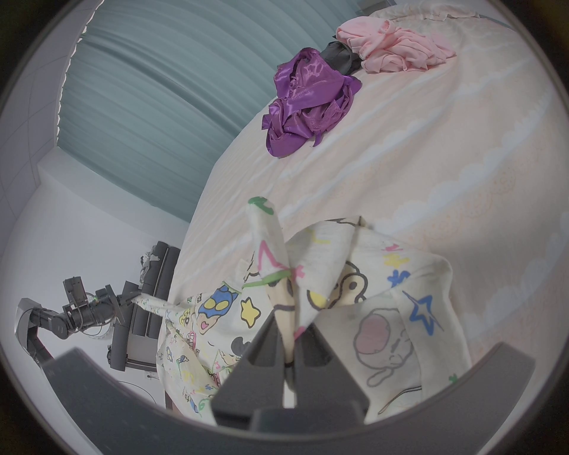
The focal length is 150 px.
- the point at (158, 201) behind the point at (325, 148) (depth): 61.5 inches.
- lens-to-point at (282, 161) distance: 10.2 inches.
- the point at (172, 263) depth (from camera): 66.3 inches.
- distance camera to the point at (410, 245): 3.1 inches.
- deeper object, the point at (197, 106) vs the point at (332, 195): The point at (197, 106).
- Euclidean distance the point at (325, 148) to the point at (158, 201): 94.7 inches.
